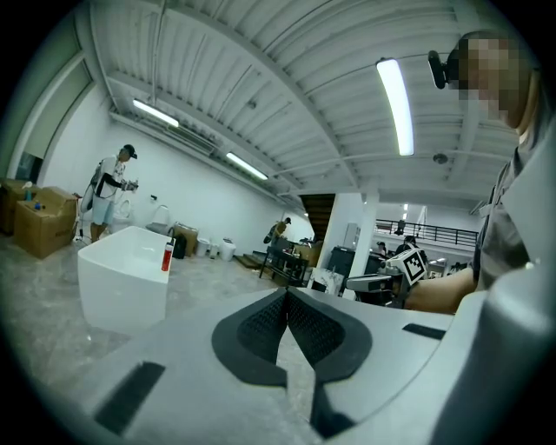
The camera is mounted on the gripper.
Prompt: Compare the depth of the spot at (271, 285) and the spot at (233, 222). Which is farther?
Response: the spot at (233, 222)

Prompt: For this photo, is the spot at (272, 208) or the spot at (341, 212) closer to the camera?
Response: the spot at (341, 212)

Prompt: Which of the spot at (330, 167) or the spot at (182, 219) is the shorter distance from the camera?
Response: the spot at (330, 167)

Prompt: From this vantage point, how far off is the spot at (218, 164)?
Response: 337 centimetres

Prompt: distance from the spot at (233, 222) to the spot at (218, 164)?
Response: 186 centimetres

